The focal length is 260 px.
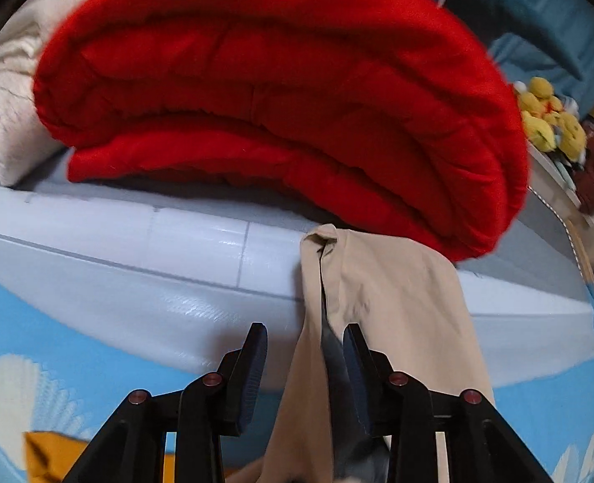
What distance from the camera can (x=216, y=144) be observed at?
0.687 feet

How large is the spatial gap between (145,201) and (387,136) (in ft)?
0.756

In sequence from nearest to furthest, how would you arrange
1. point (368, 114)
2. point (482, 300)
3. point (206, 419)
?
1. point (206, 419)
2. point (368, 114)
3. point (482, 300)

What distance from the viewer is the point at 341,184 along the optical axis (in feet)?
0.755

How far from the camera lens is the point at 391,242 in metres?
0.213

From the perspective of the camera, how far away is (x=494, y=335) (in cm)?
24.0

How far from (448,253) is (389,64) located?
0.210m

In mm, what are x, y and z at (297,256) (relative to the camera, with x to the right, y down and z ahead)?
(0, 13, 233)

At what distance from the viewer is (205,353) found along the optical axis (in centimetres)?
17.8

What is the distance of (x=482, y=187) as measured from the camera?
0.182 metres

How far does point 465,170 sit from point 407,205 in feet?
0.242

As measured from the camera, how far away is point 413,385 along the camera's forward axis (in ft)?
0.219

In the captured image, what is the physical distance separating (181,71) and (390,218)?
23.0 cm

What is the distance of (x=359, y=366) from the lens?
84mm

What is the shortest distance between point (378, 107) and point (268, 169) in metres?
0.110

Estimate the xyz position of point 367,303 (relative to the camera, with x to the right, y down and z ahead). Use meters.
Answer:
(0.050, 0.043, 0.174)

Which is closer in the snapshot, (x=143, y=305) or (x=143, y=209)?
(x=143, y=305)

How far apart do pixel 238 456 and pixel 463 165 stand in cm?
29.3

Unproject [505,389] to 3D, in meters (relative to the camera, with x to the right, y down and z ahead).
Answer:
(0.280, 0.191, 0.215)

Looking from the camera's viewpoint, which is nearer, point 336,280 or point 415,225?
point 336,280

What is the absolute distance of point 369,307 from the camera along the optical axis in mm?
173

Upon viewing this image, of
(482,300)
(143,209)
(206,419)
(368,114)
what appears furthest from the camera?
(482,300)

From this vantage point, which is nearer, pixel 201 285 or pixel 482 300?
pixel 201 285
